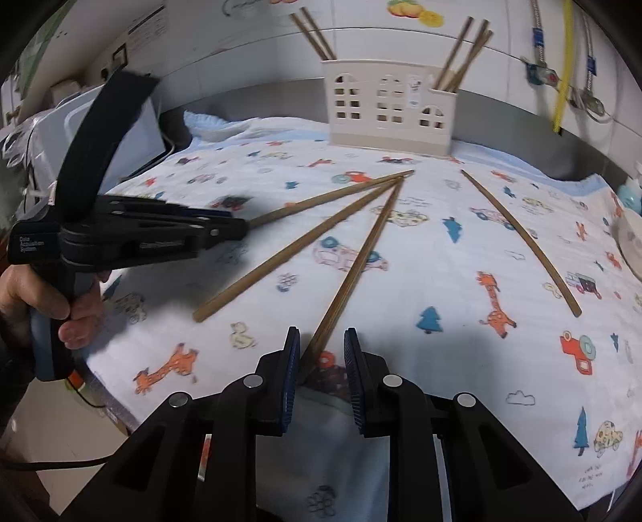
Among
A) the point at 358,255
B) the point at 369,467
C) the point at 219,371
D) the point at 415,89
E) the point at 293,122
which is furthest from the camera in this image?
the point at 293,122

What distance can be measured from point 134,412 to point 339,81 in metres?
0.414

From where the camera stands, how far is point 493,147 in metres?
0.336

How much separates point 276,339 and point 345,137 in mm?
324

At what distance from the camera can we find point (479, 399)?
9.5 cm

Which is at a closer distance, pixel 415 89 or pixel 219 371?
pixel 219 371

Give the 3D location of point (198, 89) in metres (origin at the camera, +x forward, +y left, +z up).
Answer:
(0.414, 0.292, 0.439)

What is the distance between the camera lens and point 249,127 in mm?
426

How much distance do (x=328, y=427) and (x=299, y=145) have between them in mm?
382

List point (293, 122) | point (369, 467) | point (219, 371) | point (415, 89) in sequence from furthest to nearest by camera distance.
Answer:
point (293, 122) → point (415, 89) → point (219, 371) → point (369, 467)

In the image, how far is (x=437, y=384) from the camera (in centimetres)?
10.6

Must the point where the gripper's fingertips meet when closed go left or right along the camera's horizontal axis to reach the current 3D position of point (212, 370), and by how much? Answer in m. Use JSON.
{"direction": "left", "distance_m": 0.061}

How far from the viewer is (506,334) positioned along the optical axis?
0.387 ft

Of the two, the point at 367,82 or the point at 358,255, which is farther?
the point at 367,82

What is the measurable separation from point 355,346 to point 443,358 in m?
0.056

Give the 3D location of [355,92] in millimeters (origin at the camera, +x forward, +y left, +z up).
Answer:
(275, -50, 253)

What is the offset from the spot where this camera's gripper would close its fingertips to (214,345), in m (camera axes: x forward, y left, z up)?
(0.002, 0.063, -0.005)

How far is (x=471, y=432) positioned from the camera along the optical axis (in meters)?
0.048

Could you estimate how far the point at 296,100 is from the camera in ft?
1.265

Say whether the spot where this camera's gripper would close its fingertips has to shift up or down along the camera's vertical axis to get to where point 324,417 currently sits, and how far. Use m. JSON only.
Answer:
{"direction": "down", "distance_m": 0.030}

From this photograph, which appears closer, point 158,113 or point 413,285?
point 413,285

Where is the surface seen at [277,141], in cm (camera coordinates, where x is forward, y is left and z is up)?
(39.0, 7.7, 23.3)

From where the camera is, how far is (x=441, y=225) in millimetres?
192

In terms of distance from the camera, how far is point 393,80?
0.797 ft

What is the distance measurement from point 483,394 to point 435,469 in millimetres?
83

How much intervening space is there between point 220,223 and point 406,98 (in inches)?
11.41

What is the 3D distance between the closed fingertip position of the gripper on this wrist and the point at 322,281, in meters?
0.044
